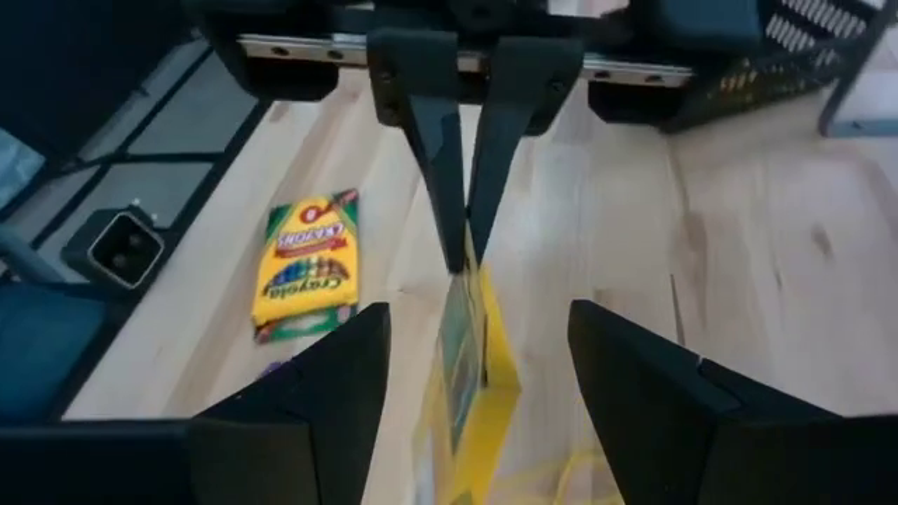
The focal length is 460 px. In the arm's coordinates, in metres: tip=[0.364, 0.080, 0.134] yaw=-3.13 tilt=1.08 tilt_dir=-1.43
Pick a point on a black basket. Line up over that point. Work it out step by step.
Black basket: at (815, 28)
Where the gripper would land: (495, 343)
Offset right in the picture ~ 0.241 m
Offset up in the picture ~ 0.285 m
Picture right, in the arm's axes = (cos(yaw), sin(yaw)) = (cos(-3.13), sin(-3.13)) = (-1.000, -0.012)
Picture up, in the arm's axes = (-sin(yaw), cos(yaw)) = (0.012, -1.000)
Move = offset right * picture right + offset up * picture up = 0.241 * (-1.000, -0.012) + 0.285 * (0.012, -1.000) = (-0.238, -0.288) m
Goal = tip + move = (0.364, 0.080) + (-0.238, -0.288) = (0.126, -0.208) m
Distance to move = sqrt((-0.238)**2 + (-0.288)**2) = 0.374 m
Lined up before the move (within 0.02 m)? 0.374 >= 0.02, so no
